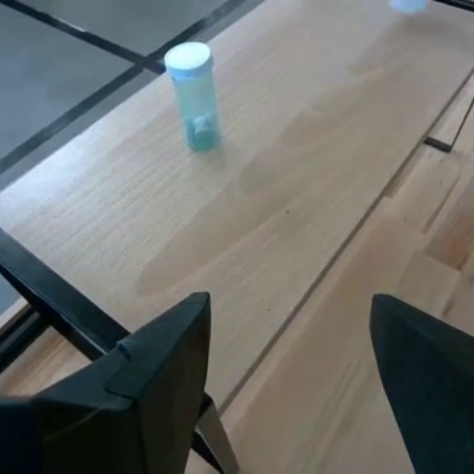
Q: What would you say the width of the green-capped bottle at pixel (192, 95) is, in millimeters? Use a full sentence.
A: The breadth of the green-capped bottle at pixel (192, 95) is about 24 millimeters.
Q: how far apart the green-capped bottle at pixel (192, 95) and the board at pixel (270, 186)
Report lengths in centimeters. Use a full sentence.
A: In the real scene, the green-capped bottle at pixel (192, 95) and the board at pixel (270, 186) are separated by 7.0 centimeters, point to point.
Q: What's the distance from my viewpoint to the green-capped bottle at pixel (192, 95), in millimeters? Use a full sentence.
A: Along the camera's viewing axis, the green-capped bottle at pixel (192, 95) is 250 millimeters out.
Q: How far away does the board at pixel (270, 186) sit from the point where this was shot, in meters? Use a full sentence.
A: The z-distance from the camera to the board at pixel (270, 186) is 0.262 meters.
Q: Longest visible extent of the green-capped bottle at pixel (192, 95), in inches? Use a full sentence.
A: The real-world length of the green-capped bottle at pixel (192, 95) comes to approximately 2.6 inches.
